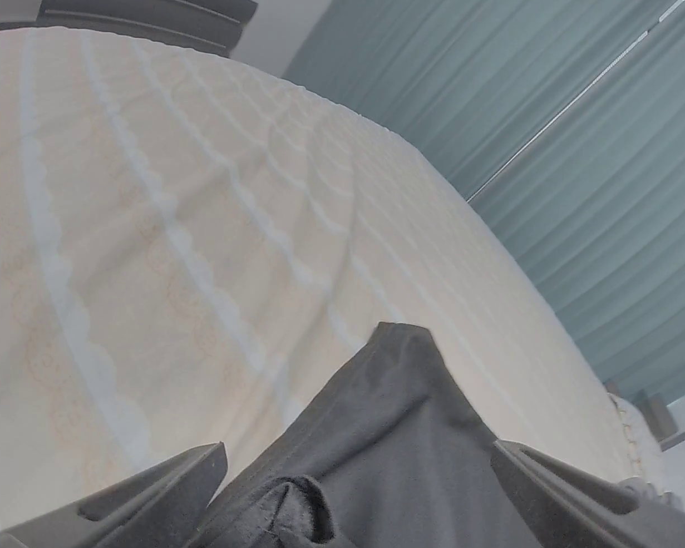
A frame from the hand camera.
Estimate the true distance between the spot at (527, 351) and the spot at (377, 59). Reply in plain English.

Approximately 71.8 inches.

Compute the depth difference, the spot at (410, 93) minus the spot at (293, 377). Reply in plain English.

53.2 inches more distance.

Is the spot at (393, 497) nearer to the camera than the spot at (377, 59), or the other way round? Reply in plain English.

That's the spot at (393, 497).

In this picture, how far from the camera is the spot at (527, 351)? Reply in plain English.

Maybe 17.9 inches.

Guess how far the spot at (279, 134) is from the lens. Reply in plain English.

Somewhere near 14.8 inches.

